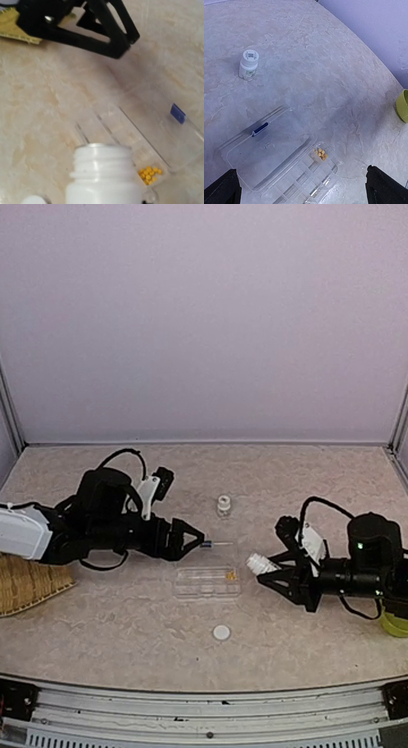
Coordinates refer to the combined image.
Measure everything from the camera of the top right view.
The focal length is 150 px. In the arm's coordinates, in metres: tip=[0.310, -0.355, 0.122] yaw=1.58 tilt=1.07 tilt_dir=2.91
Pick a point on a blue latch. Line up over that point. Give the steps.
Blue latch: at (261, 128)
Spot straight below the gripper: (269, 183)
Error right in the picture ~ -0.019 m
Error up in the picture ~ 0.072 m
Picture right, in the arm's axes = (cos(yaw), sin(yaw)) = (cos(1.58), sin(1.58)) = (-0.009, 1.000)
Picture up, in the arm's axes = (-sin(yaw), cos(yaw)) = (-1.000, -0.009)
Move = error right * picture right + error up * picture up = -0.019 * (-0.009, 1.000) + 0.072 * (-1.000, -0.009) = (-0.072, -0.020) m
New position = tip + move = (0.310, -0.355) + (-0.072, -0.020) = (0.238, -0.375) m
Distance to move = sqrt((-0.072)**2 + (-0.020)**2) = 0.075 m
Already lined up (within 0.02 m)? 0.075 >= 0.02, so no
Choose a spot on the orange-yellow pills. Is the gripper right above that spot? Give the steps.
Orange-yellow pills: at (320, 153)
Spot straight below the gripper: (269, 183)
Error right in the picture ~ 0.081 m
Error up in the picture ~ 0.050 m
Picture right, in the arm's axes = (cos(yaw), sin(yaw)) = (cos(1.58), sin(1.58)) = (-0.009, 1.000)
Picture up, in the arm's axes = (-sin(yaw), cos(yaw)) = (-1.000, -0.009)
Move = error right * picture right + error up * picture up = 0.081 * (-0.009, 1.000) + 0.050 * (-1.000, -0.009) = (-0.051, 0.081) m
New position = tip + move = (0.310, -0.355) + (-0.051, 0.081) = (0.259, -0.274) m
Distance to move = sqrt((-0.051)**2 + 0.081**2) = 0.096 m
Lined up (within 0.02 m)? 0.096 >= 0.02, so no
